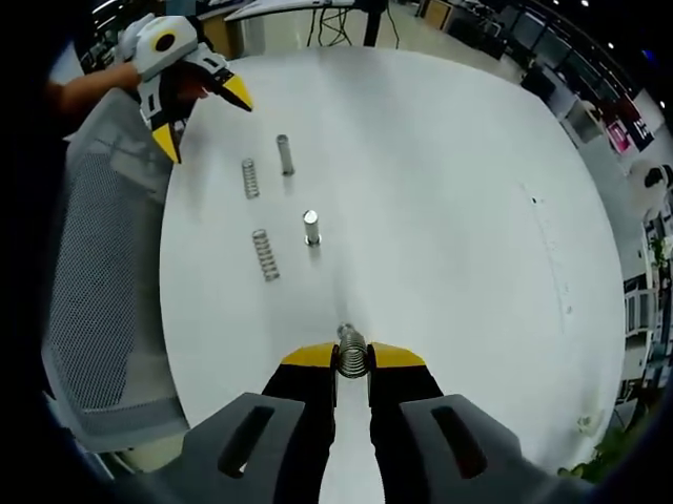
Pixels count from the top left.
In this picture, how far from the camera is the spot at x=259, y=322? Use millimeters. ~198mm
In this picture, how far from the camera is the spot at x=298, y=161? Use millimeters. ~257mm
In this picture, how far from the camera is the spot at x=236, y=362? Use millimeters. ~182mm
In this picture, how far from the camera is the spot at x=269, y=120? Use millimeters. ~278mm
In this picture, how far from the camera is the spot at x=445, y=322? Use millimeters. ~213mm
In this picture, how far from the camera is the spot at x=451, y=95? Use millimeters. ~352mm
